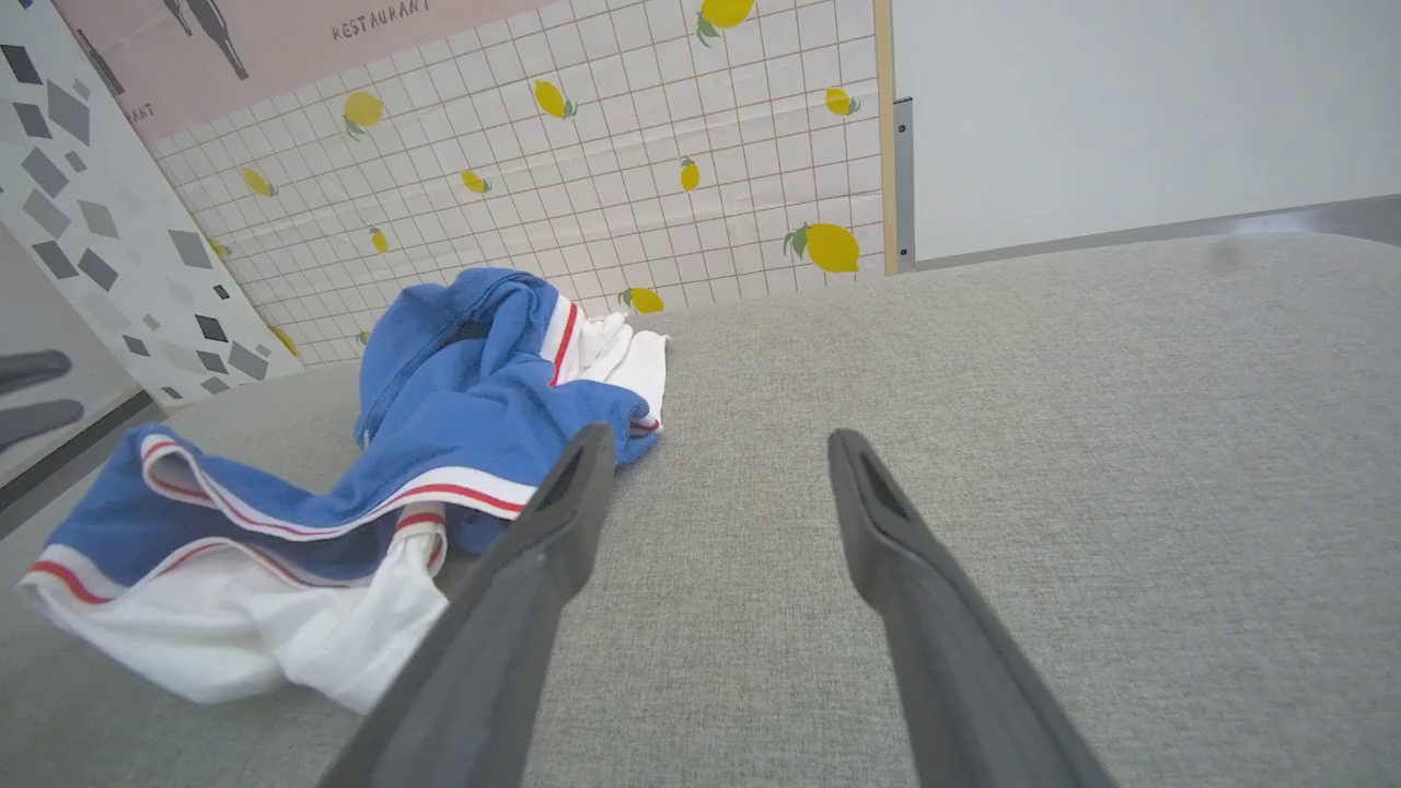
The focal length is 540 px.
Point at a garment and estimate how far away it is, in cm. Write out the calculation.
Position in the image: (459, 416)
Endpoints: (140, 673), (553, 287)
Size in pixels = √((553 − 140)² + (673 − 287)²) = 565 px
Actual size ≈ 24.8 cm
Depth = focal length × actual size / size in pixels = 540 × 24.8 / 565 = 23.7 cm
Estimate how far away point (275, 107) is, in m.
0.861
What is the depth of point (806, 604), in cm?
18.8
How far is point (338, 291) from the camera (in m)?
1.064
